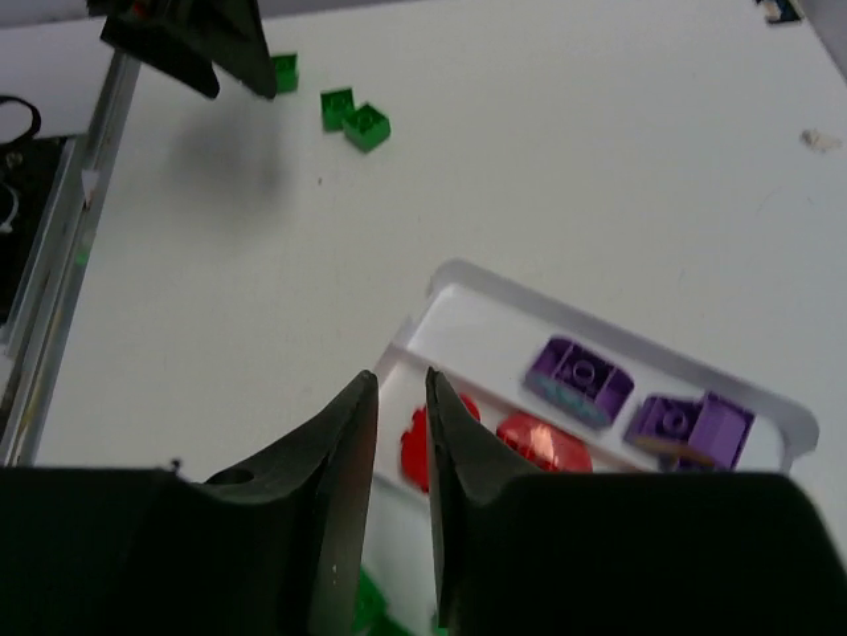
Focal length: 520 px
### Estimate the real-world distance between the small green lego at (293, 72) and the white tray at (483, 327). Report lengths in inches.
That's roughly 13.0 inches.

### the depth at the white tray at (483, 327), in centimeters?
39.1 centimeters, roughly.

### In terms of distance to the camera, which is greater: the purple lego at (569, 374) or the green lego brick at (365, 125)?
I think the green lego brick.

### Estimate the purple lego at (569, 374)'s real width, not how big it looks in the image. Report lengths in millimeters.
41 millimeters wide.

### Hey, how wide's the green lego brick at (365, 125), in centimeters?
It measures about 3.8 centimeters.

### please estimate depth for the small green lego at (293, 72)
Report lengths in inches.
I'd estimate 20.1 inches.

